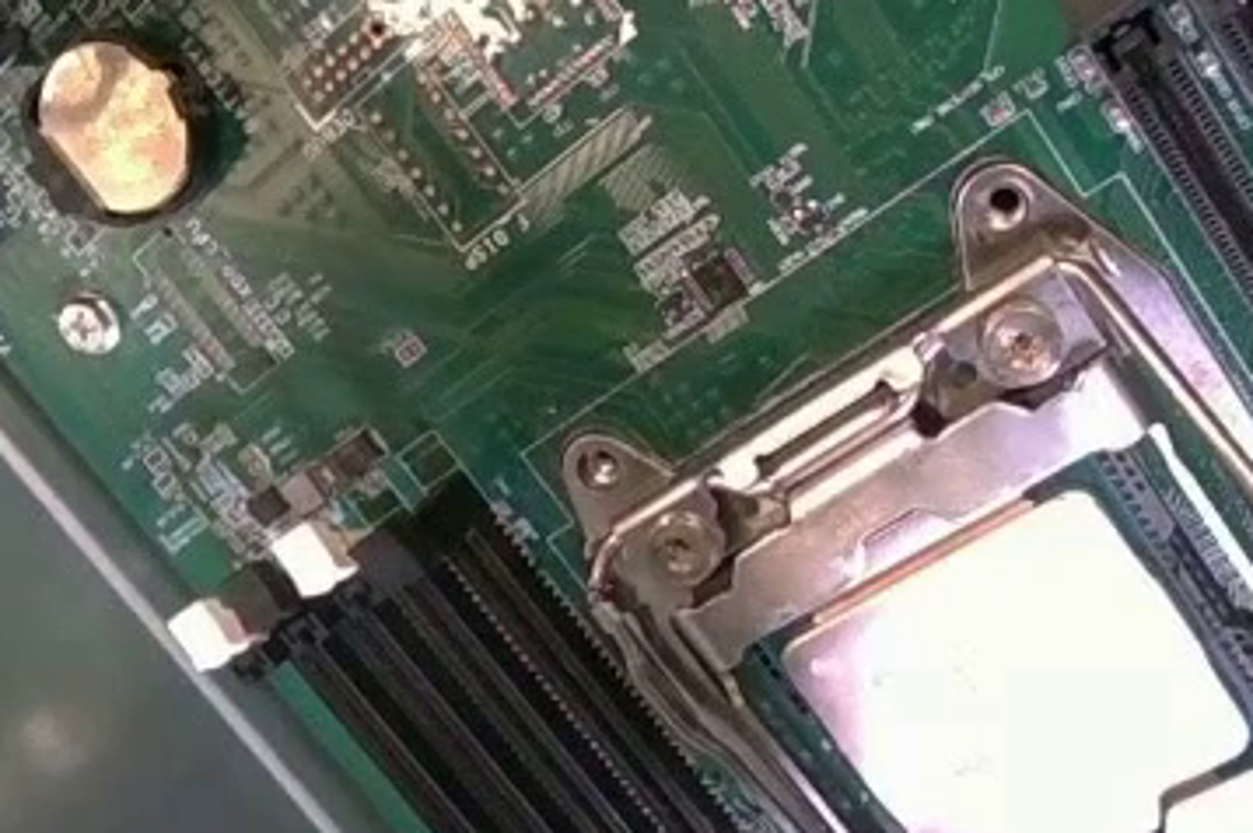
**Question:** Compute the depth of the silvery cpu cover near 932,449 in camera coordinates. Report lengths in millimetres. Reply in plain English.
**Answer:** The camera sees the silvery cpu cover near 932,449 at a depth of 149 millimetres.

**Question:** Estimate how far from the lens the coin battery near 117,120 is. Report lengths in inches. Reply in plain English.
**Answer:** From the viewpoint of this photo, the coin battery near 117,120 is 6.3 inches away.

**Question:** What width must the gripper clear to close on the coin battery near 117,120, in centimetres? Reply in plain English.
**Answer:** The coin battery near 117,120 has a width of 2.0 centimetres.

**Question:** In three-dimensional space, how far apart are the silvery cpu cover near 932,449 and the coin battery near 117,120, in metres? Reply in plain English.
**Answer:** Between the silvery cpu cover near 932,449 and the coin battery near 117,120, the distance is 0.101 metres.

